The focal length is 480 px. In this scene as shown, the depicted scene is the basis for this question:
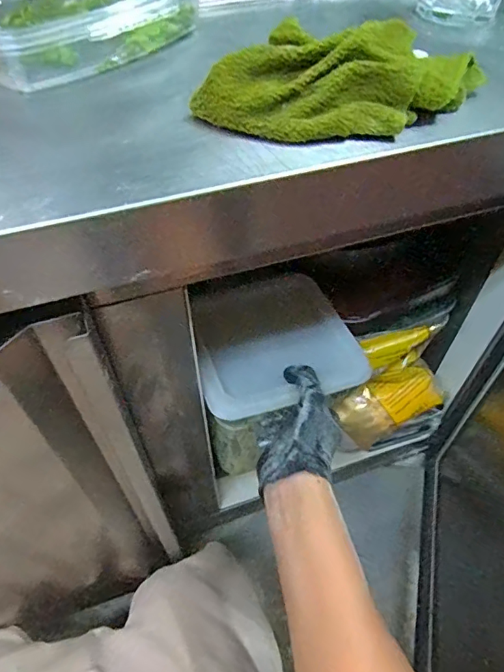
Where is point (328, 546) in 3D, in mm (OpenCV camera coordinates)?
(62, 171, 388)

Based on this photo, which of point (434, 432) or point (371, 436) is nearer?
point (371, 436)

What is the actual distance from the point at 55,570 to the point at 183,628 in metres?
0.234

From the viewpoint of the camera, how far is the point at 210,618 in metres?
0.558

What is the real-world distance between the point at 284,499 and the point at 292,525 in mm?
22

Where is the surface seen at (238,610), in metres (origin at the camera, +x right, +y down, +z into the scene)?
(-0.017, 0.338, 0.586)

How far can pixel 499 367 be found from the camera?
604 mm

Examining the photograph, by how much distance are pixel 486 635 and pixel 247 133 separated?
1.750ft

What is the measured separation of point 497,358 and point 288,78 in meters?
0.488

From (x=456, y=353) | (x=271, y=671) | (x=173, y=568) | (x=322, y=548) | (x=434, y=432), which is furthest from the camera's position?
(x=434, y=432)

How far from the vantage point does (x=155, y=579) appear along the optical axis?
2.056 ft

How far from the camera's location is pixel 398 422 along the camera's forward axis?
2.287 ft

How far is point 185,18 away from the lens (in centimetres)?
37.9

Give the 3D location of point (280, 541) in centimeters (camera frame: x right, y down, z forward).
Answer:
(2.4, 17.5, 40.5)

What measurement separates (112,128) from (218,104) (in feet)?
0.259

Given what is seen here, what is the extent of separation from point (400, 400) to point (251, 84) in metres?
0.533

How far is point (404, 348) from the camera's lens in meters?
0.597

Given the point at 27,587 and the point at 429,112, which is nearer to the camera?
the point at 429,112

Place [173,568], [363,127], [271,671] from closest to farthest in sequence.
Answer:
[363,127] → [271,671] → [173,568]

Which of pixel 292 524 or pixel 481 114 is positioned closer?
pixel 481 114

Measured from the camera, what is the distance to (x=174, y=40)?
1.213ft

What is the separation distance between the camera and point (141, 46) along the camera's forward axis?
36.0cm

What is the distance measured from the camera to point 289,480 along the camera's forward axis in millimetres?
422
